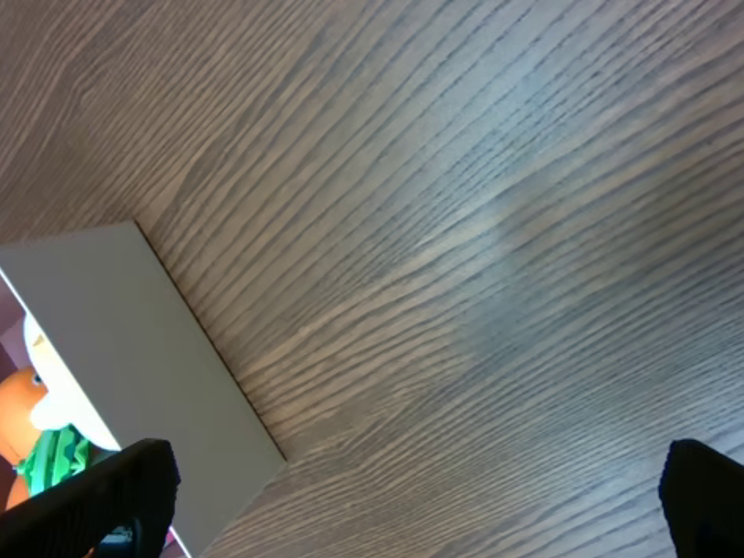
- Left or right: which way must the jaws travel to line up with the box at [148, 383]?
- left
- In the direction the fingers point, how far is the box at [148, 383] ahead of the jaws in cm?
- 16.0 centimeters
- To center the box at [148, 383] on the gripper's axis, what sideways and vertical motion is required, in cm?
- left 14.6 centimeters; down 9.7 centimeters
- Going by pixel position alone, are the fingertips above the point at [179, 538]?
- yes
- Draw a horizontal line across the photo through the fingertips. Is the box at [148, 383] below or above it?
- above
